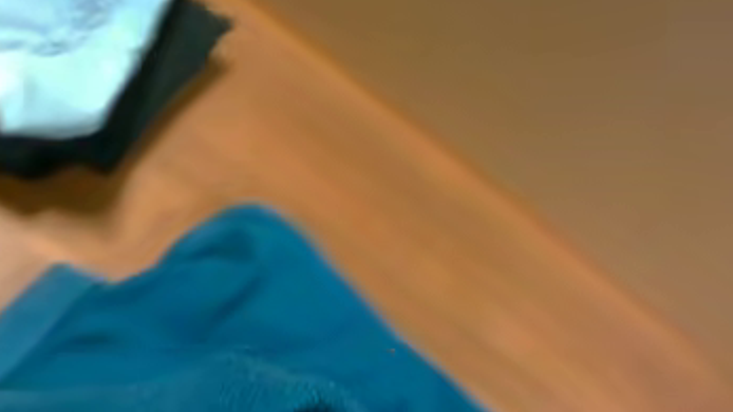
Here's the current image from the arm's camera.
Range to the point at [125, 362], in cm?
43.3cm
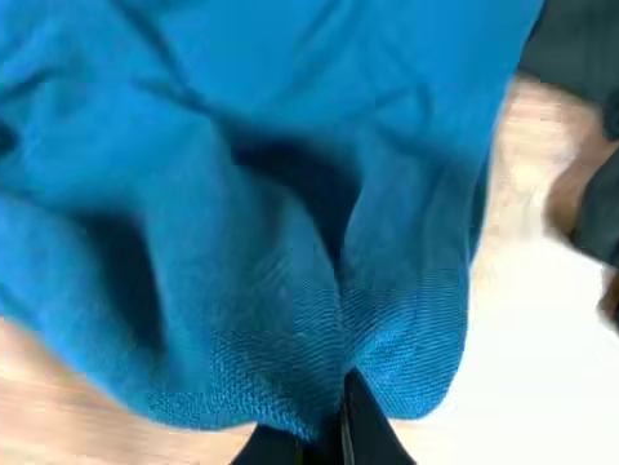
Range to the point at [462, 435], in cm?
35.0cm
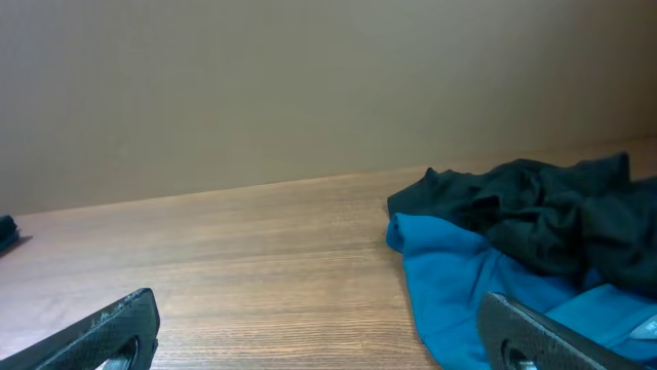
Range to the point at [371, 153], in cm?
61.3cm
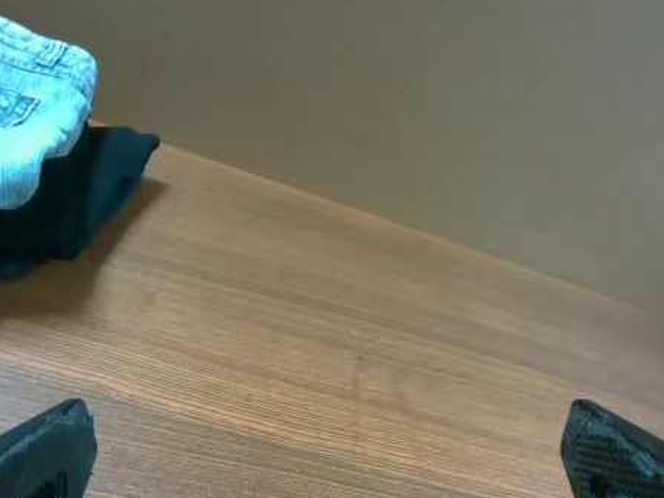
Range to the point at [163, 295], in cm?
36.8cm
